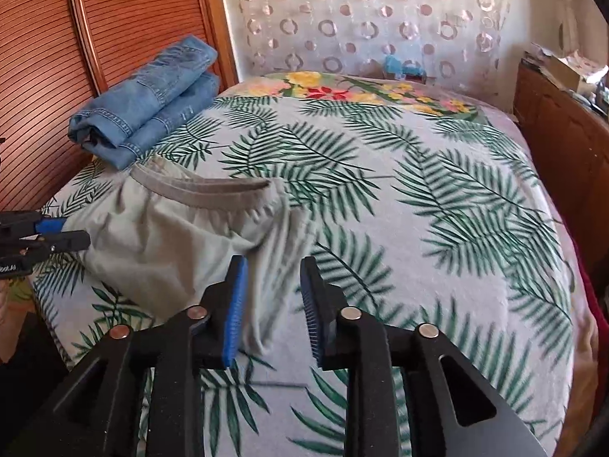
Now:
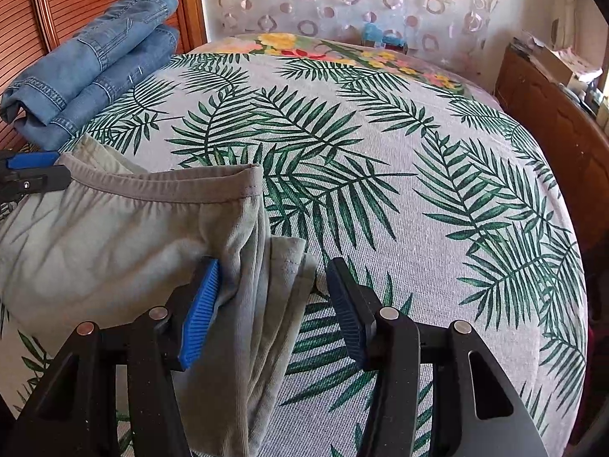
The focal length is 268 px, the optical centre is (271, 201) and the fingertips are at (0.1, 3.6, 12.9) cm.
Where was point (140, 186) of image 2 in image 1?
[193, 196]
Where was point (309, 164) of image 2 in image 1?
[318, 173]
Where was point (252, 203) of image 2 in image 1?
[274, 205]
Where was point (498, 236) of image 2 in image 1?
[461, 214]
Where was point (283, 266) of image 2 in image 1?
[295, 235]
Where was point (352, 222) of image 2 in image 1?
[344, 206]
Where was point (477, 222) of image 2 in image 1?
[442, 205]
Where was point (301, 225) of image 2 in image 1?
[311, 208]
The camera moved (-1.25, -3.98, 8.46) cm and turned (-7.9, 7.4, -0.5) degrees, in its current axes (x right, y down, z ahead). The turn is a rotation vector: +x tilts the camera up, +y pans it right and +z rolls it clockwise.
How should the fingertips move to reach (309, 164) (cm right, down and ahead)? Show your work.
Same point in image 1: (318, 173)
Lens distortion: small
Corrected for the turn = (318, 173) rotated by (7.9, -7.4, 0.5) degrees = (284, 136)
Parallax in y = 136 - 164 = -28 px
Pixels from centre = 136 - 201 = -65 px
Depth = (focal length · move down - pixels from centre · move ahead) / parallax = (268 · (-3.98) - (-65) · 8.46) / (-28) = (-1066.64 - (-549.9)) / (-28) = -516.74 / (-28) = 18.5 cm
Right of the camera = (x - centre x) · depth / focal length = (309 - 271) · 18.5 / 268 = 2.6 cm
Down from the camera = (y - centre y) · depth / focal length = (164 - 201) · 18.5 / 268 = -2.6 cm
Offset = (right, down, depth) - fingertips = (2.6, -2.6, 18.5) - (0.1, 3.6, 12.9) = (2.5, -6.2, 5.6) cm
Between the fingers? no
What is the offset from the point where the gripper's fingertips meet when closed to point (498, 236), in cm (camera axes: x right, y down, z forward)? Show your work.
Same point in image 1: (461, 214)
Lens distortion: too large to triangulate
Depth by eye ≈ 13.4 cm
Right of the camera ≈ 15.8 cm
Down from the camera ≈ 2.4 cm
Offset = (right, down, depth) - fingertips = (15.8, 2.4, 13.4) - (0.1, 3.6, 12.9) = (15.7, -1.2, 0.5) cm
Between the fingers? no
